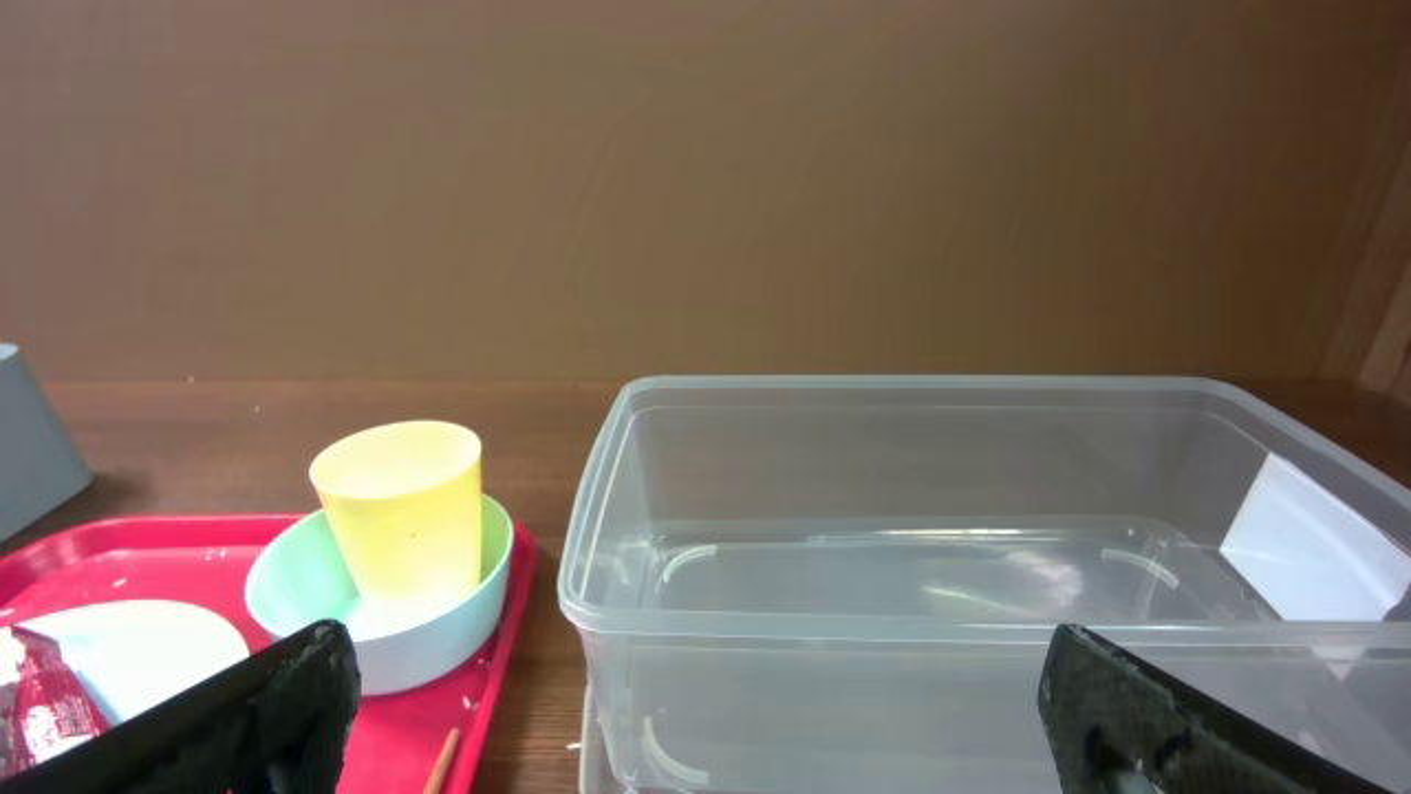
If the robot picked up the small red foil wrapper, it would carry it to the yellow cup by moving it to the right in the frame.
The vertical direction in the picture that takes the yellow cup to the small red foil wrapper is down.
